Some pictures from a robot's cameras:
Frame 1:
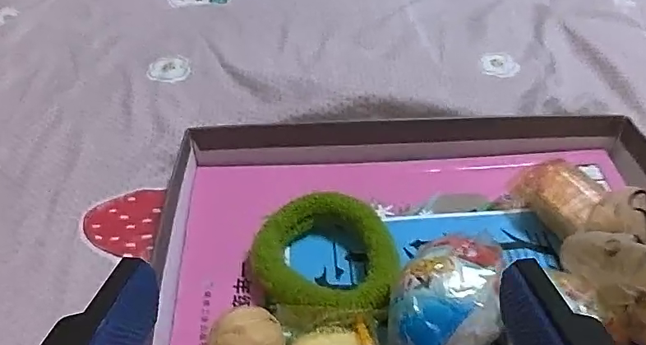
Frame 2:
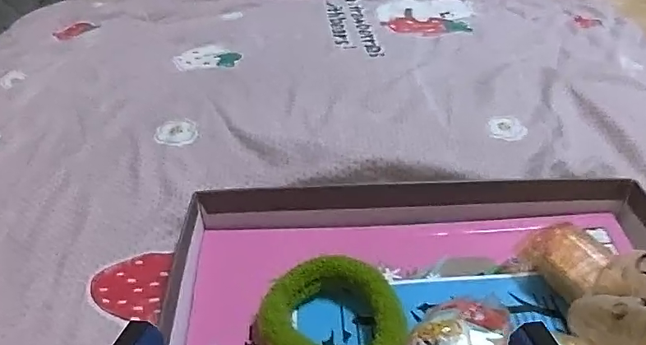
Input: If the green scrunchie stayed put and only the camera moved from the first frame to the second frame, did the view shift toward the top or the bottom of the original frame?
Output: the top
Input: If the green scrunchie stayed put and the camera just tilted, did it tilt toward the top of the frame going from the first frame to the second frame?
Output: yes
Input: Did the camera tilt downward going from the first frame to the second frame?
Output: no
